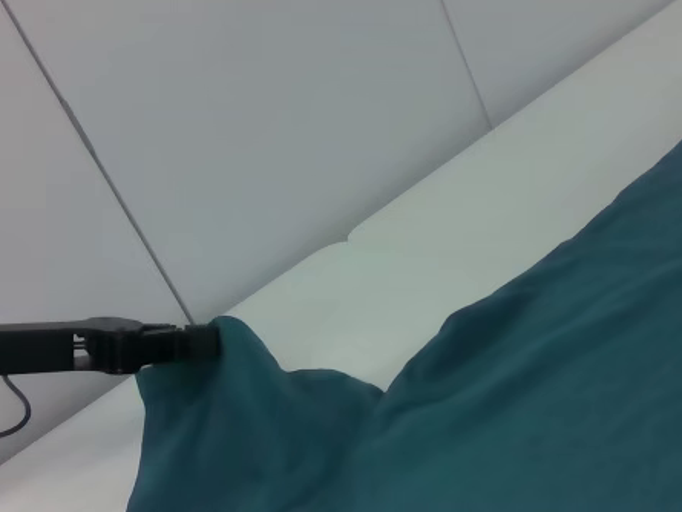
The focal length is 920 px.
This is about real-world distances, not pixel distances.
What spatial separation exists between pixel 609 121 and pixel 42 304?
1.677ft

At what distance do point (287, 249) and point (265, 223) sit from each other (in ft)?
0.111

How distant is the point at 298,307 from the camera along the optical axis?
2.514 feet

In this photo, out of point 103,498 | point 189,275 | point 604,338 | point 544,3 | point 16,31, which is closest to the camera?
point 604,338

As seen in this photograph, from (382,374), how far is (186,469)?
0.137 metres

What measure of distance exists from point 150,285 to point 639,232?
1.382 feet

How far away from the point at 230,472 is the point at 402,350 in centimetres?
14.6

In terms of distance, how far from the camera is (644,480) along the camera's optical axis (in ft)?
1.307

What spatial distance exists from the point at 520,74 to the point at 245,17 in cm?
31.7

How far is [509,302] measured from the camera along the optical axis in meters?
0.582

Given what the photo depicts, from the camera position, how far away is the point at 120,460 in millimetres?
660

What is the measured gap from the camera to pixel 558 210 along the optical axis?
2.299 ft

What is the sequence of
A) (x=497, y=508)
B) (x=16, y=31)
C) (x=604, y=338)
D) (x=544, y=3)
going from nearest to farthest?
(x=497, y=508), (x=604, y=338), (x=16, y=31), (x=544, y=3)

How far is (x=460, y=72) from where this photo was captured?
3.108 ft

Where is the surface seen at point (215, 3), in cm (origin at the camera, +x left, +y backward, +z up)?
(10.8, -80.8, 21.6)

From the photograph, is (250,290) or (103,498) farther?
(250,290)

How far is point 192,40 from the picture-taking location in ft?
2.635

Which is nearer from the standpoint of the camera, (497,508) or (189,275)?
(497,508)

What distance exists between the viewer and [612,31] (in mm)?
1039

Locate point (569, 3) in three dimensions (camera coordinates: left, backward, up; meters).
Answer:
(-0.243, -1.002, 0.268)

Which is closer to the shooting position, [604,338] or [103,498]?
[604,338]

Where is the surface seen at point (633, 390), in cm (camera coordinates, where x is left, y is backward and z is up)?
(-14.5, -45.9, -6.7)

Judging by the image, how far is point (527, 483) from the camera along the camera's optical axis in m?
0.430
